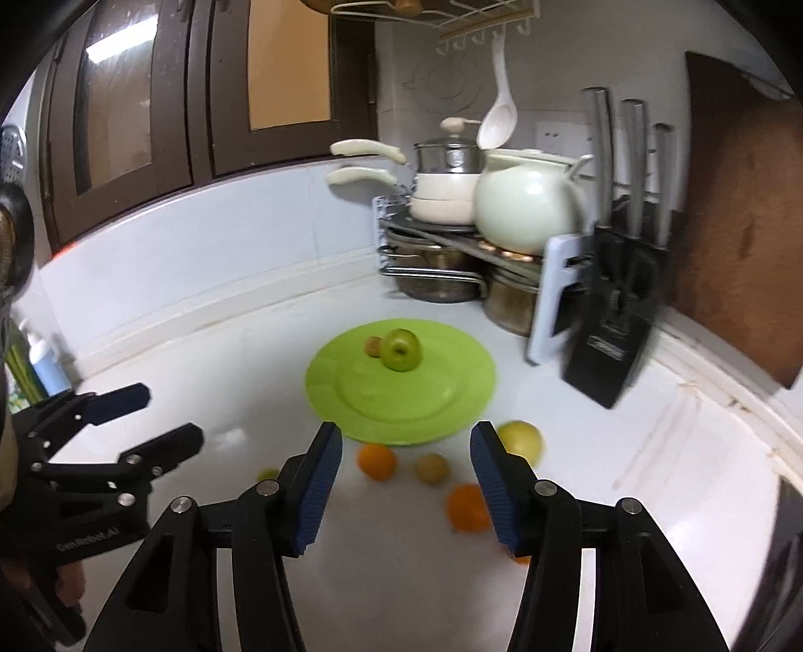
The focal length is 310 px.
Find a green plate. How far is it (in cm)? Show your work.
Pixel: (377, 403)
Opposite edges: (305, 382), (495, 382)
Apparent size = 495 - 305 = 190 px
Physical size ≈ 21.6 cm
Distance = focal length · physical size / apparent size = 310 · 21.6 / 190 = 35.2 cm
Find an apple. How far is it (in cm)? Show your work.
Pixel: (400, 349)
Opposite edges: (400, 328), (400, 371)
Apparent size = 371 - 328 = 43 px
Physical size ≈ 5.0 cm
Distance = focal length · physical size / apparent size = 310 · 5.0 / 43 = 36.0 cm
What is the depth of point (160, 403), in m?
0.33
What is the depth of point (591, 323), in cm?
30.5
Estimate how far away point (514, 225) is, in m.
0.33
